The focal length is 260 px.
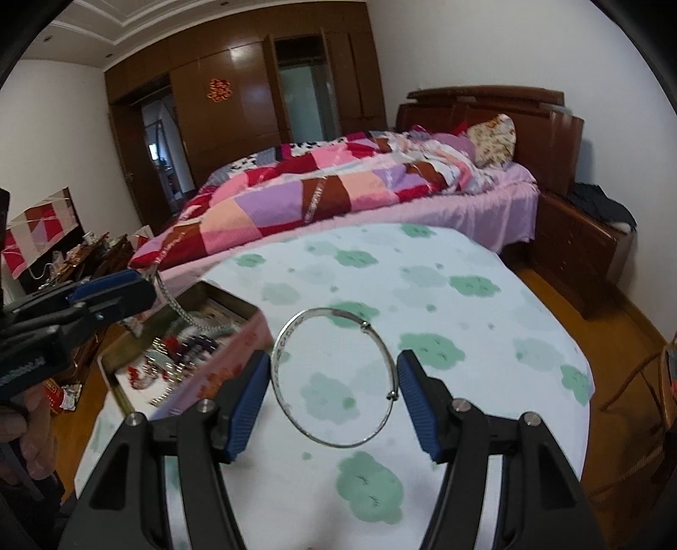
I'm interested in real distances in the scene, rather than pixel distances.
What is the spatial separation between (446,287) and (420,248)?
3.99 inches

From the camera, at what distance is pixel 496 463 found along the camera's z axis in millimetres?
136

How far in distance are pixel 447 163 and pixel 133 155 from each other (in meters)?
3.713

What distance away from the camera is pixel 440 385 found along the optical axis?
3.45 inches

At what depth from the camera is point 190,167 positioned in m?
2.693

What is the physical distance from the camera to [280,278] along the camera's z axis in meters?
0.400

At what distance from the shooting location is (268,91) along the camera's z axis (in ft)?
7.932

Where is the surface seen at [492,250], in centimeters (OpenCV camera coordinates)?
(78.4, -18.3, 106.7)

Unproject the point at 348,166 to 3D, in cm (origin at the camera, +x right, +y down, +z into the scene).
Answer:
(8.4, -55.1, 107.8)

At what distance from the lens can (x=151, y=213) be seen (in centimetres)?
292.3

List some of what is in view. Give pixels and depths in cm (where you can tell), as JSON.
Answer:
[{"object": "nightstand", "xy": [584, 237]}, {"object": "thin silver bangle", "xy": [334, 378]}, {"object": "open tin box", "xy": [237, 306], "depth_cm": 32.1}]

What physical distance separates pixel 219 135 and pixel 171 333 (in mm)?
3188

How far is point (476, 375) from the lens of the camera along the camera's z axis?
21.0 cm

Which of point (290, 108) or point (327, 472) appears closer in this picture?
point (327, 472)

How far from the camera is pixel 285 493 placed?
15.7 centimetres

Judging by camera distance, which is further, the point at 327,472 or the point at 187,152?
the point at 187,152

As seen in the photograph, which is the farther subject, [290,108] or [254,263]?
[290,108]

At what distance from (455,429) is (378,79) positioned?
3834mm
